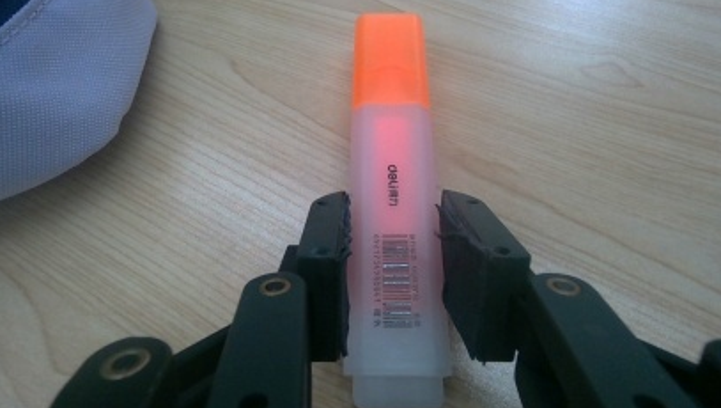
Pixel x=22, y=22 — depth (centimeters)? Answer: 9.7 cm
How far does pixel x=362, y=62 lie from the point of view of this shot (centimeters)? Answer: 12.2 cm
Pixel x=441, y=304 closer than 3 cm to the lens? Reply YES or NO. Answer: NO
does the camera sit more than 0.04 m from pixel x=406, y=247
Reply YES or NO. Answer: YES
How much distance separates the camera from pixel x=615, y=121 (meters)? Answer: 0.131 m
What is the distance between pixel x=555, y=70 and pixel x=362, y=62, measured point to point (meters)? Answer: 0.074 m
